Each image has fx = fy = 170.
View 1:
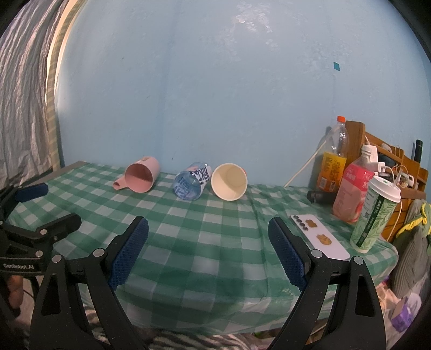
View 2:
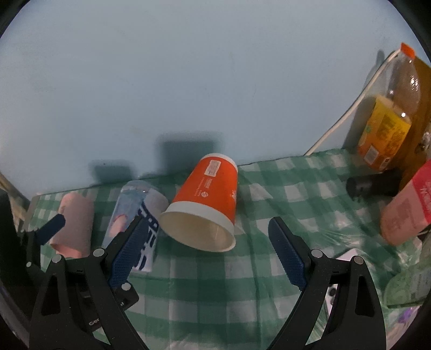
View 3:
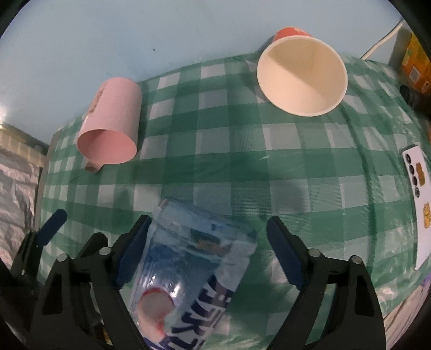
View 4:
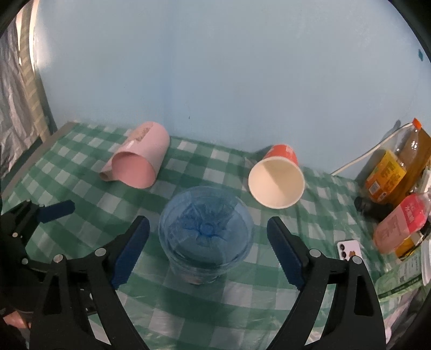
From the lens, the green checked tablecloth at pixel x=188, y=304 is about 14.2 centimeters away.
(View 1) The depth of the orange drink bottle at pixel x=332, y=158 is 39.6 centimeters.
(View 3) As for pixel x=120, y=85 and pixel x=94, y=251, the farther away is pixel x=120, y=85.
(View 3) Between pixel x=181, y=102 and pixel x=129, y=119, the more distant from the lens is pixel x=181, y=102.
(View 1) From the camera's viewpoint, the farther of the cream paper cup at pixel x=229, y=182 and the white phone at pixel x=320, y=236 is the cream paper cup.
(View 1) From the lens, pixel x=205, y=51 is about 39.8 centimeters away.
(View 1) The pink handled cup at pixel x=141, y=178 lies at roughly 42.1 centimeters from the camera.
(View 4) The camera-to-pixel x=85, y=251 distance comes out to 15.8 centimeters.
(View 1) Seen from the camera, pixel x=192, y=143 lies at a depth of 49.1 centimeters.
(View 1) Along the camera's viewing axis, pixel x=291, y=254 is 7.3 centimeters out.
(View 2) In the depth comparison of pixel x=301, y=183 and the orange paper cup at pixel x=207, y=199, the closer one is the orange paper cup at pixel x=207, y=199.
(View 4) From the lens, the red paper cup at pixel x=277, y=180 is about 28.5 centimeters away.
